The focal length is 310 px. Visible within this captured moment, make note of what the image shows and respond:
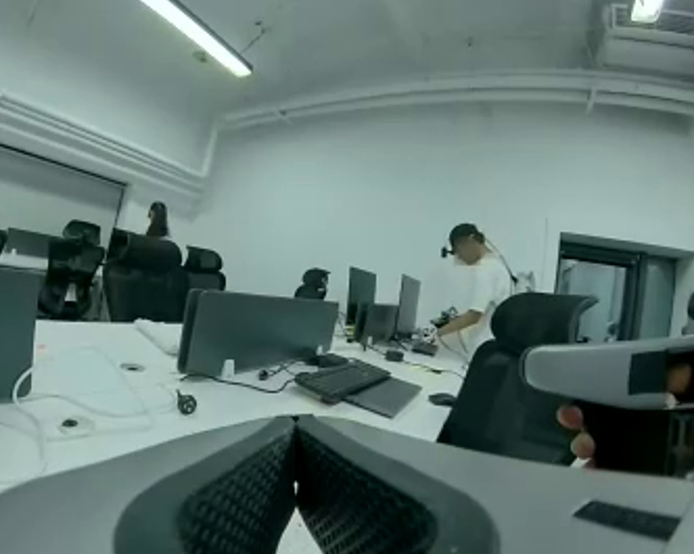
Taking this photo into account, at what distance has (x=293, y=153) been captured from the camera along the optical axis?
329.5cm

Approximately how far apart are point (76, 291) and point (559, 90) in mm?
4381

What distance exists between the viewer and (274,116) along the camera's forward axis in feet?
10.73

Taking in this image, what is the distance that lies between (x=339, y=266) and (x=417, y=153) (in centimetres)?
126.2

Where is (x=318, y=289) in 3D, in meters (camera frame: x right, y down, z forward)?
(-0.236, 0.108, 2.656)

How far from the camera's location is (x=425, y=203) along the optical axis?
2706 millimetres

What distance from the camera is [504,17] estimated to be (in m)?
2.10

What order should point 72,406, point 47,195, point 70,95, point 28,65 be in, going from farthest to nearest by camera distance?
point 47,195, point 70,95, point 28,65, point 72,406

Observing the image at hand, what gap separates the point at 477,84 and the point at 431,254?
4.780ft

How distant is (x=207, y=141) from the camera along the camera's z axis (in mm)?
3522

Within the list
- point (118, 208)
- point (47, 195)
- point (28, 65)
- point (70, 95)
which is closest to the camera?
point (28, 65)

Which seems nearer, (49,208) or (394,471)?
(394,471)

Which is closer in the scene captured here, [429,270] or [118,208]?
[429,270]

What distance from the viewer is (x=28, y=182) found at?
212.9cm

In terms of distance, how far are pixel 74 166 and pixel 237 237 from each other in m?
2.03

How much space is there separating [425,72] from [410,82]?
51.7 cm

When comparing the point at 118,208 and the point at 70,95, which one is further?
the point at 118,208

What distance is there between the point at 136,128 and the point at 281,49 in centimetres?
173.9

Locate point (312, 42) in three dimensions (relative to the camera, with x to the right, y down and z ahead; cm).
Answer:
(-26.5, -231.1, 265.0)

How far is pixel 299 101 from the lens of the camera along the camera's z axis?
3043 millimetres

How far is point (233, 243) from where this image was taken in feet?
11.35

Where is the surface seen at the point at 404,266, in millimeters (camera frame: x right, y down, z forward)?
(491, -87, 2708)

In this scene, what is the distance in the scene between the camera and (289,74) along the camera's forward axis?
3.10 meters
